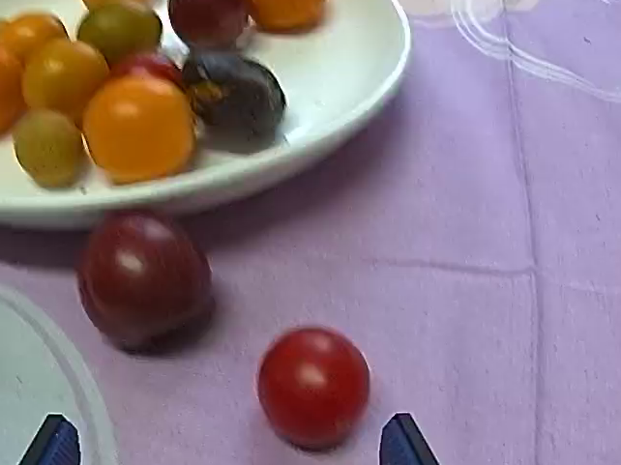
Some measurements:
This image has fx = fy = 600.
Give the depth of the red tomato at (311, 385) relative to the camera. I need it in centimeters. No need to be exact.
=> 15
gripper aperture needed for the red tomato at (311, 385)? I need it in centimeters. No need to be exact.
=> 3
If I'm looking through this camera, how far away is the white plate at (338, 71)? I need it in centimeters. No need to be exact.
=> 26
